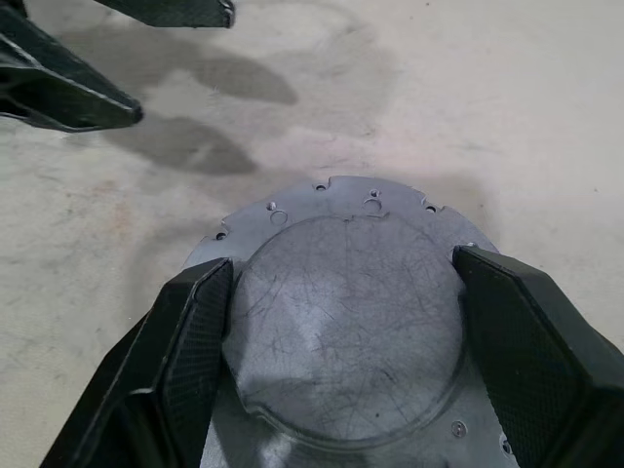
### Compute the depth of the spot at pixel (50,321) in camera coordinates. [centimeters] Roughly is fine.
Around 12 cm

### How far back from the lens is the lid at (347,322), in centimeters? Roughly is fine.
Around 9 cm

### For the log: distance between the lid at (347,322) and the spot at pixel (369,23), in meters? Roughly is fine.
Around 0.16 m

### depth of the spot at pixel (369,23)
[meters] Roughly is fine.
Around 0.19 m

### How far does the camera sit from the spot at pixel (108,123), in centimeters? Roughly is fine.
Around 9 cm

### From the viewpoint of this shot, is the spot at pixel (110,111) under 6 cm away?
No

